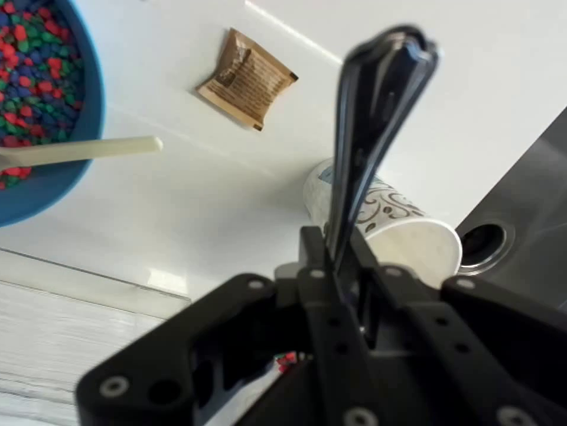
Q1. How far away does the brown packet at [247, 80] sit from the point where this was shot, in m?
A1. About 0.300 m.

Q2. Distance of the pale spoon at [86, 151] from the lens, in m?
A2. About 0.231 m.

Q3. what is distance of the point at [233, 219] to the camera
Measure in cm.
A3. About 37.2 cm.

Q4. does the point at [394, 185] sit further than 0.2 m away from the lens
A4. Yes.

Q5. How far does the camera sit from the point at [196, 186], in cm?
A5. About 34.4 cm.

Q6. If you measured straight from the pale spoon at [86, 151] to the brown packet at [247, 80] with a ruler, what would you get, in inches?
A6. About 4.8 in.

